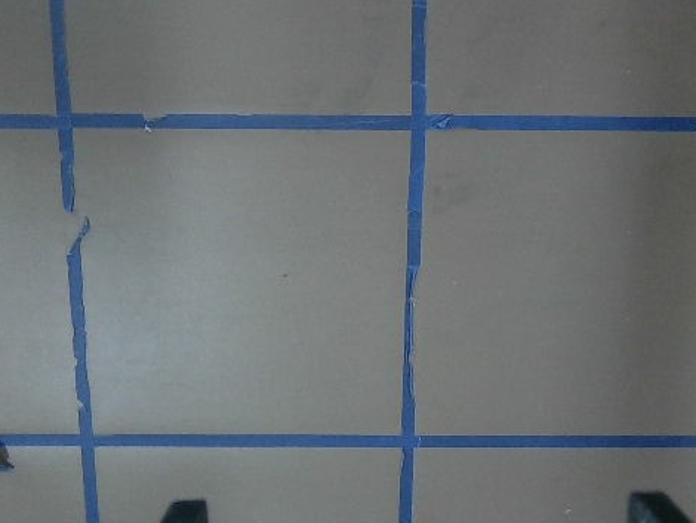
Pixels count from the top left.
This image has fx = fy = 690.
How far does the point at (x=442, y=455) lie from the point of view of this shot (cm)? Just the number. 52.5
How far does the point at (x=213, y=80) lie from the point of view of this shot (cm)? Just the number. 47.1
How far does the point at (x=215, y=504) lie from the point of view of this shot (cm)? Just the number. 53.5
How far does the point at (x=64, y=489) lie from the point of view of this shot (cm)? Just the number. 53.4
How far does the point at (x=62, y=391) lie from the point of view of this shot (cm)? Just the number. 51.7
How far does the point at (x=674, y=399) lie from the point of view of this shot (cm)? Just the number. 51.3
Tell me the distance between the camera and the point at (x=594, y=255). (in cm) Just the number. 49.2
